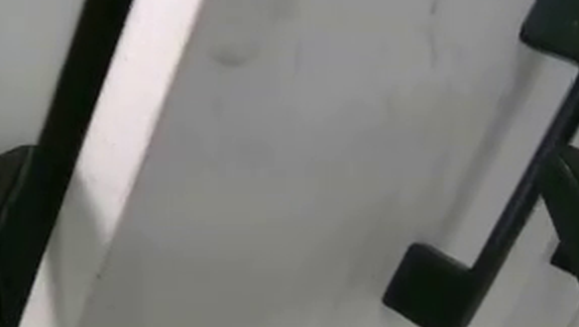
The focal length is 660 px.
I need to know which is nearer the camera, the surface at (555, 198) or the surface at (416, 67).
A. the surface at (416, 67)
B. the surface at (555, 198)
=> B.
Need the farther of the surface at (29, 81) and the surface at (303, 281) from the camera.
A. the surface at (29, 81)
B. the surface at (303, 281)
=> B.
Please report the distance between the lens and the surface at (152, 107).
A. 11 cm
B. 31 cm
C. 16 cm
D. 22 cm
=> A.
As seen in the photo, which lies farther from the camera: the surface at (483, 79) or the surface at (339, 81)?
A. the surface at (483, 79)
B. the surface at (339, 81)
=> A.
